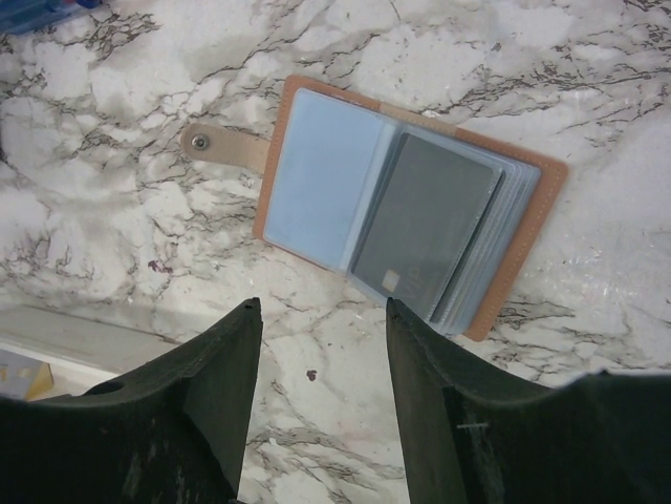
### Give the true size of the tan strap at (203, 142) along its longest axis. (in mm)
54 mm.

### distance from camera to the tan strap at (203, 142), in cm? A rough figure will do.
25 cm.

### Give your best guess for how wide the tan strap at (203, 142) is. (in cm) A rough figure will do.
2 cm.

